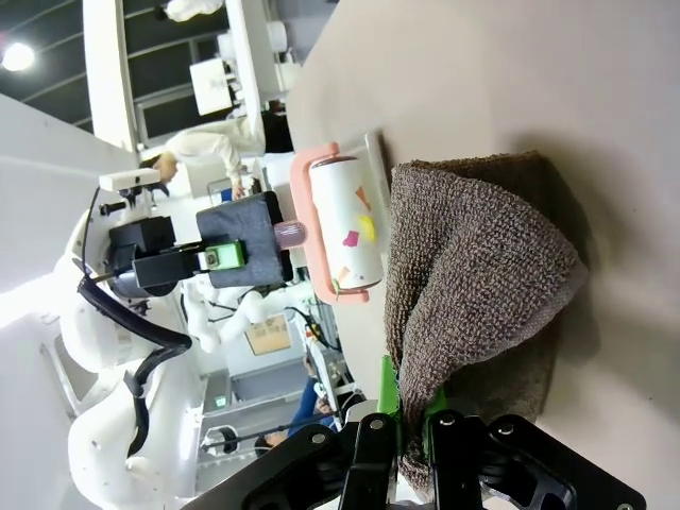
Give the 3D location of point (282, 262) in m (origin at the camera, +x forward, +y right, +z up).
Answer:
(0.327, -0.044, 0.003)

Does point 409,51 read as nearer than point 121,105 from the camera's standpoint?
Yes

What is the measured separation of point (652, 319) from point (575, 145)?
0.239 feet

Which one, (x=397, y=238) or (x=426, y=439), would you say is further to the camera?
(x=397, y=238)

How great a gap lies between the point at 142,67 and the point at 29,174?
12.156 feet

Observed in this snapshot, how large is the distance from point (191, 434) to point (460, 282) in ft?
17.267

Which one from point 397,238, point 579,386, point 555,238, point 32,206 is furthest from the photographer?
point 32,206

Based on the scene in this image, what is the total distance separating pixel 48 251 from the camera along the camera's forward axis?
2520 millimetres

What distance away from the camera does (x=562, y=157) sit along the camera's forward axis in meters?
0.135

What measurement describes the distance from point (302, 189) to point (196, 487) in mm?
4728

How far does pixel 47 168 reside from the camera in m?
2.672

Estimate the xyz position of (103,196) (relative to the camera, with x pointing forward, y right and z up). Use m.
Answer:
(0.366, -0.251, 0.076)

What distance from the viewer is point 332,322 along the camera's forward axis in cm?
214.5

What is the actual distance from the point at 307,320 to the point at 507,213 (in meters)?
2.537

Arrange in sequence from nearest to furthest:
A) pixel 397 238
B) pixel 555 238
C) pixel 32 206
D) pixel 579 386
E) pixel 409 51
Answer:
pixel 555 238
pixel 397 238
pixel 579 386
pixel 409 51
pixel 32 206

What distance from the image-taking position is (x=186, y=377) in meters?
5.177

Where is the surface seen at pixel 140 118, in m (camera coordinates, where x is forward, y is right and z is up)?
(5.324, -3.063, 2.346)

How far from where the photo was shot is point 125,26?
4.752m

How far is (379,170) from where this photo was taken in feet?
1.030

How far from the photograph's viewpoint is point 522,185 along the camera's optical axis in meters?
0.136

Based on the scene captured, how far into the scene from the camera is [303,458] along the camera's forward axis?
8.7cm

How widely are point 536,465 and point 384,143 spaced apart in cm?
28.2

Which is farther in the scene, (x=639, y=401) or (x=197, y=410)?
(x=197, y=410)
